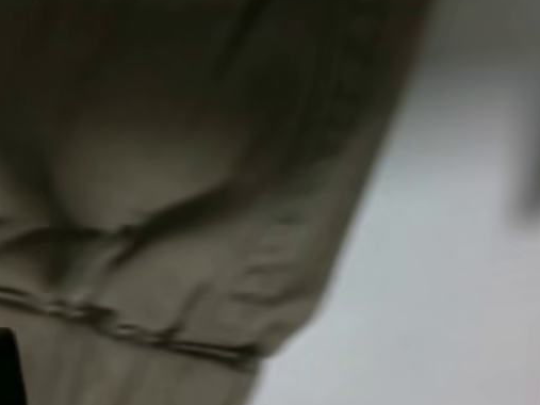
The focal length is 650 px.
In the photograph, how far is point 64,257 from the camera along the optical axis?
5.76 inches

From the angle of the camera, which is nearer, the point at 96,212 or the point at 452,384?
the point at 96,212

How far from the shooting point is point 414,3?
0.129 metres

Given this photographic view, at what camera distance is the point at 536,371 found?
6.57 inches

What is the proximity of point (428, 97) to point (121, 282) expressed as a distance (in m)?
0.079

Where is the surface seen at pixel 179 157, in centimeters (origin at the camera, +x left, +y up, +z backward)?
(1.9, 1.0, -13.7)

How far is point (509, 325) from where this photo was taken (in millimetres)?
162

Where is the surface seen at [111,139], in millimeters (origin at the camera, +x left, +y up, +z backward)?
(34, 13, -136)

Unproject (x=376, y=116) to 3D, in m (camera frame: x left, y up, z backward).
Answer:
(-0.022, 0.018, -0.137)

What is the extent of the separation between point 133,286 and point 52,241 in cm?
2.1

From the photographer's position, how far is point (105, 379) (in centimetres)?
15.3

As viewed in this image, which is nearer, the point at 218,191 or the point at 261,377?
the point at 218,191

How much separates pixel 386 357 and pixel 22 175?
0.321 ft

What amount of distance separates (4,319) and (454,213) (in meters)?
0.106

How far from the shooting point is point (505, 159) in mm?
145

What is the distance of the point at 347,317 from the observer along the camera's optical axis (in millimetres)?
160

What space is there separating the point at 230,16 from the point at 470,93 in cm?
5.3

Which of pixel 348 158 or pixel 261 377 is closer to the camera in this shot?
pixel 348 158

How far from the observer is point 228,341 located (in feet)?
0.507

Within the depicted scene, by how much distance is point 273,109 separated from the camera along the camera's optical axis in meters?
0.134

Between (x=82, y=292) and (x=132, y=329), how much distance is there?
0.014m
